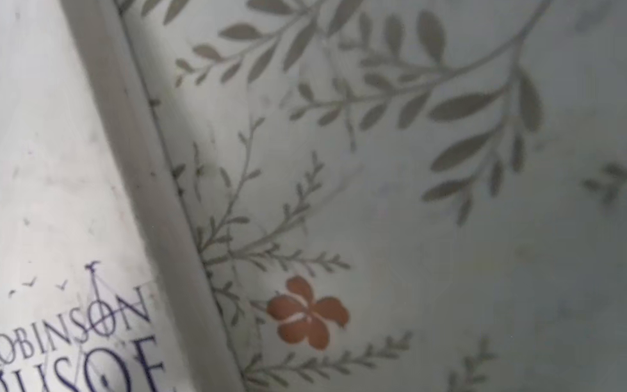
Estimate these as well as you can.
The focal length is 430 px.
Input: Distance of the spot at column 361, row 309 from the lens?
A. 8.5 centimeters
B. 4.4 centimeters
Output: A
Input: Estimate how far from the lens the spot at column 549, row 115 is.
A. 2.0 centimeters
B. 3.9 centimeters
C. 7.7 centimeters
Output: C
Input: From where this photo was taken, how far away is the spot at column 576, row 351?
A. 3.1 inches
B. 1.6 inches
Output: A
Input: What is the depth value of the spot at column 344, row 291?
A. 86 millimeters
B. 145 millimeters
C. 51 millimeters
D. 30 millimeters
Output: A
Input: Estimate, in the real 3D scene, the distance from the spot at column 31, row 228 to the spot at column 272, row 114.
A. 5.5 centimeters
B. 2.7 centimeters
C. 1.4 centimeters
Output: A
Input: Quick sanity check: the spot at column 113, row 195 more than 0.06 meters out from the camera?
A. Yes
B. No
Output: A
